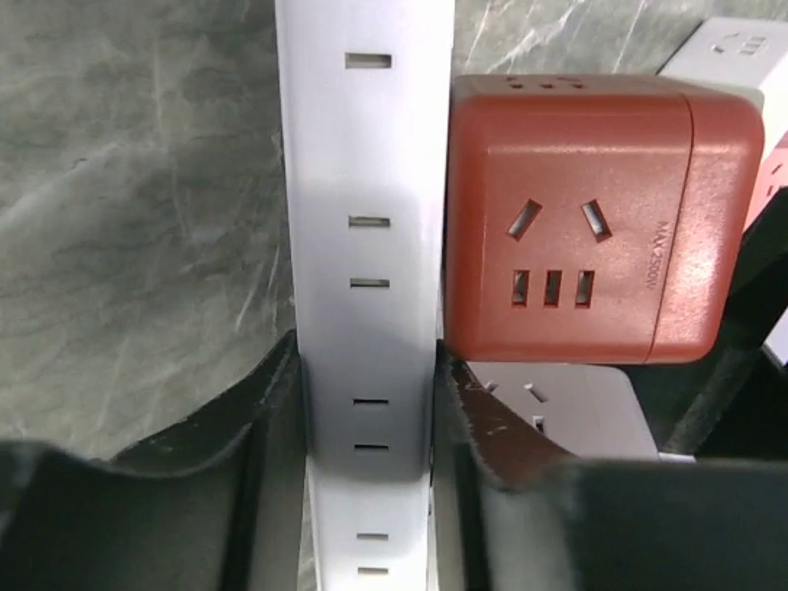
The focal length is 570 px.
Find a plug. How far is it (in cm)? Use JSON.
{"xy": [598, 190], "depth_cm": 10.6}
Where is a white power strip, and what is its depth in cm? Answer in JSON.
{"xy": [753, 60], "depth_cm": 29.0}
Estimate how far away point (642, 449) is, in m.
0.139
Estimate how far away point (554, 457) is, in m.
0.076
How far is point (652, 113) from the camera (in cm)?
10.4
